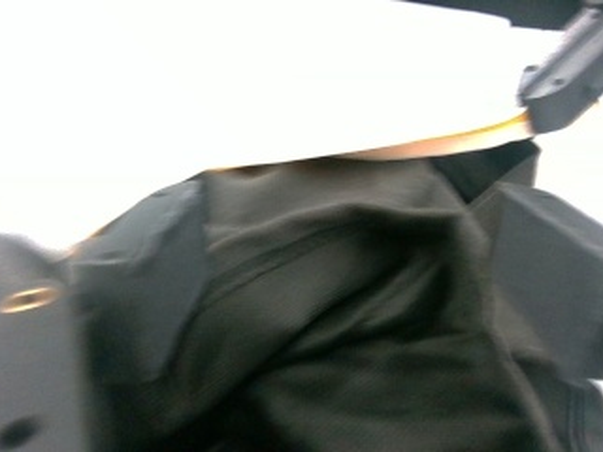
I'm checking: the point at <19, 355> further than 40 millimetres from the camera? Return a boolean.
Answer: true
For this photo, is the point at <583, 95> or the point at <4, 343> closer to the camera?
Answer: Looks like the point at <4, 343>.
If I'm looking through this camera, how far away is the point at <34, 396>?
Answer: Somewhere near 55 millimetres.
If you measured straight from the point at <4, 343> to the point at <583, 95> with a ruler, what would you get?
Answer: Approximately 187 millimetres.
